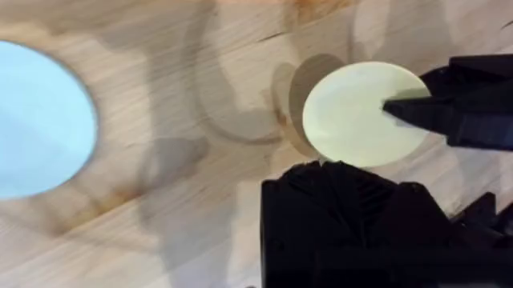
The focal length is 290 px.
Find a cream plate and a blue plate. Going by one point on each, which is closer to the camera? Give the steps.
Cream plate: pixel (361, 112), depth ≈ 26.4 cm
Blue plate: pixel (36, 120), depth ≈ 21.9 cm
Comparison: 21.9 < 26.4
Answer: blue plate
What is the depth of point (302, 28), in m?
0.294
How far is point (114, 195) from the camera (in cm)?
26.2
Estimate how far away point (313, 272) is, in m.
0.112
